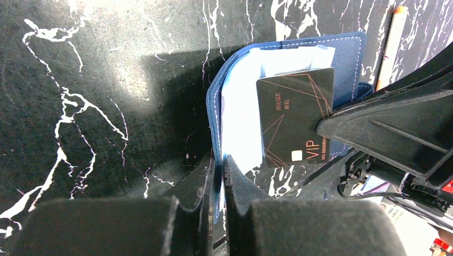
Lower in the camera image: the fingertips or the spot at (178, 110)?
the fingertips
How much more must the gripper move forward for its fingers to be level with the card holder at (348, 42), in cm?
7.0
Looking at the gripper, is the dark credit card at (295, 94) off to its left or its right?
right
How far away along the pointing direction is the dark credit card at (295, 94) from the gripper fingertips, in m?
0.047
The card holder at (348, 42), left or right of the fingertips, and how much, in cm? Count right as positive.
9.2
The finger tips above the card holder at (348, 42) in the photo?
no
